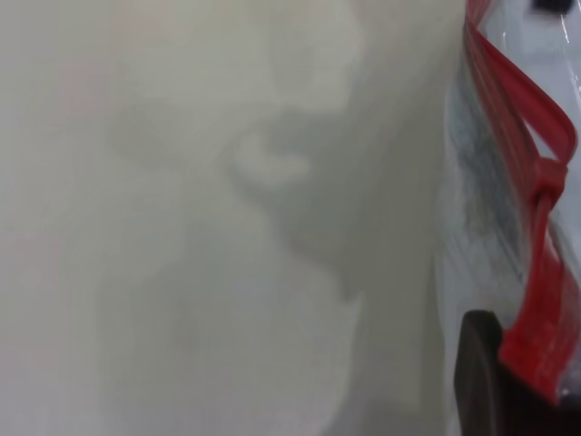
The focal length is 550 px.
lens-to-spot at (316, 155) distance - 24 centimeters.
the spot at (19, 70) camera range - 26 centimeters.
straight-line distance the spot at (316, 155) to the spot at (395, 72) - 6 centimeters.
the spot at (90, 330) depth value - 21 centimeters.
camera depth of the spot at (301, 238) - 22 centimeters.
